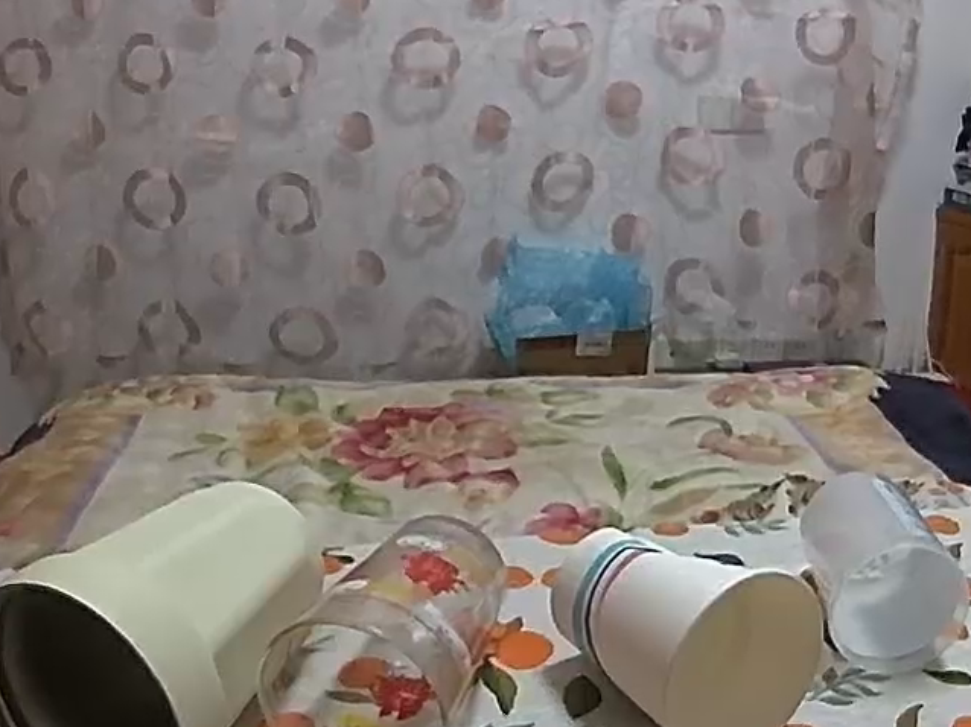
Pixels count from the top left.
Operator: how far and which way, in camera directions (left/right, up/down, forward/back), is the white paper cup located at <716, 650> from the translucent plastic cup located at <361, 691>?
Robot: Right 124 mm, up 25 mm and back 55 mm.
Operator: In terms of width, is the white paper cup located at <716, 650> larger than 28 mm? Return a boolean.
Robot: True
